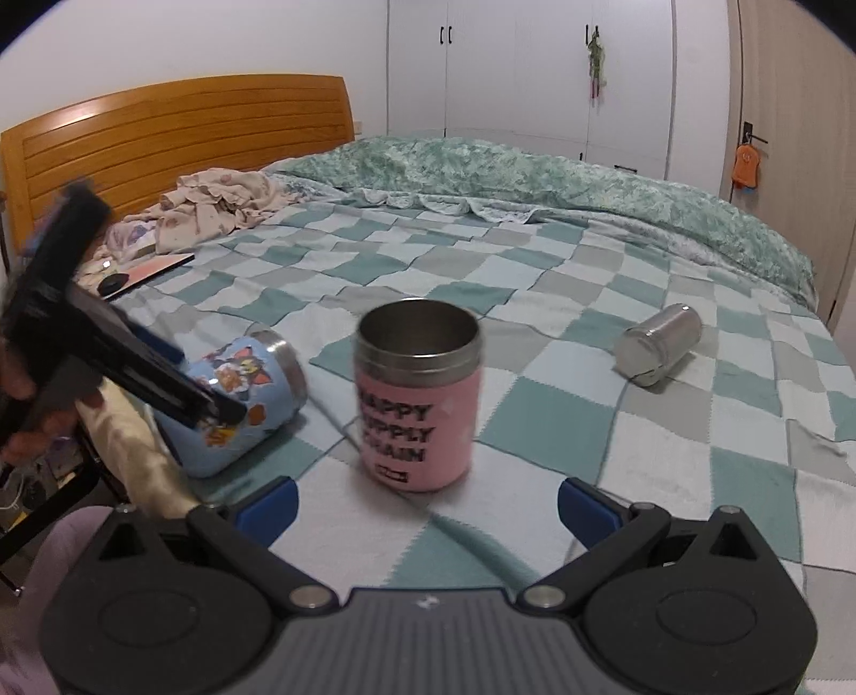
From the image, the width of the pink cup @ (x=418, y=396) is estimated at 0.074 m.
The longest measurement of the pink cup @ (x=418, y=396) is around 0.133 m.
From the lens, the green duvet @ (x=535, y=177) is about 0.962 m away.
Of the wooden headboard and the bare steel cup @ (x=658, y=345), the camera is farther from the wooden headboard.
